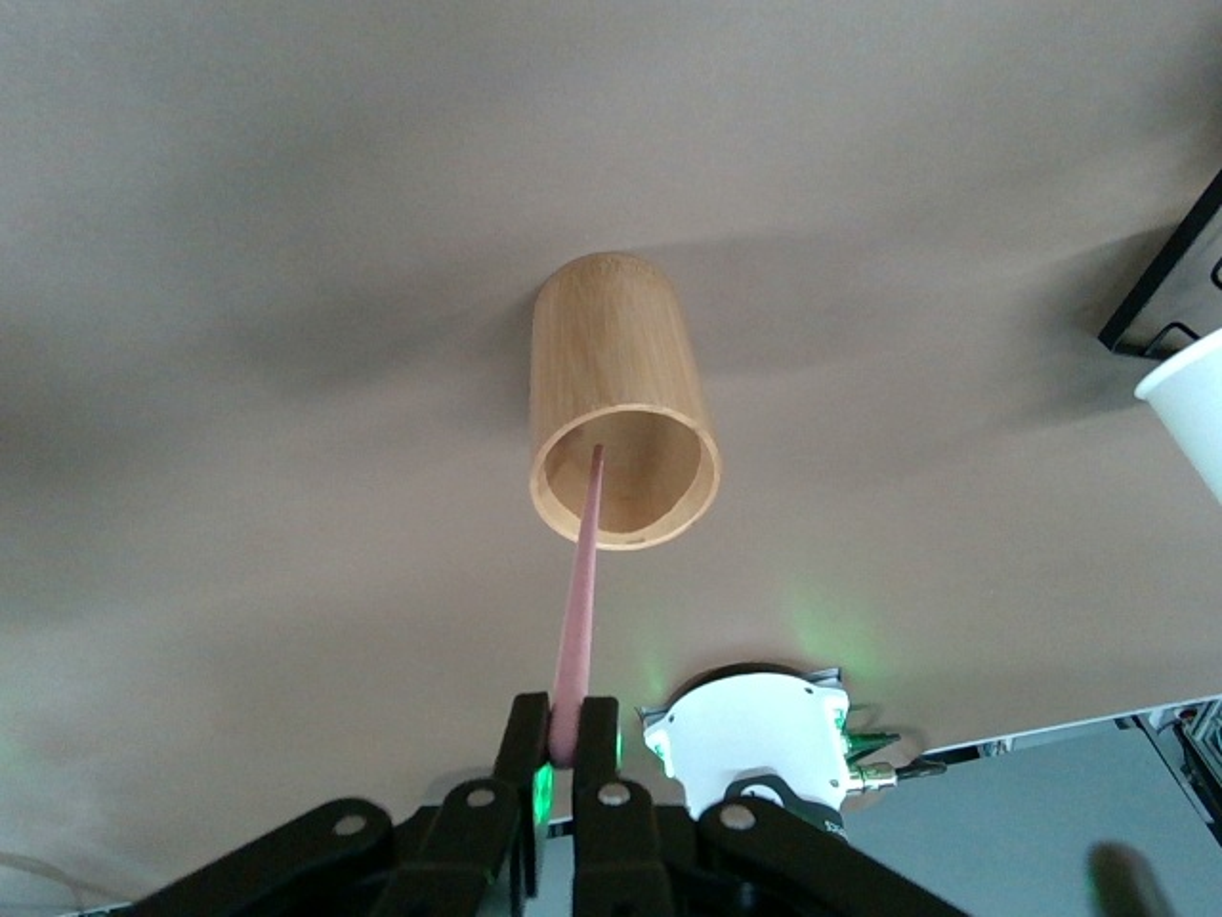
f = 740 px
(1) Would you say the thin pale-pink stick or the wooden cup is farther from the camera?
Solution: The wooden cup.
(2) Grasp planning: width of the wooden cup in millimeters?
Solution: 74 mm.
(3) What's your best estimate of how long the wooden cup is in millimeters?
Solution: 146 mm.
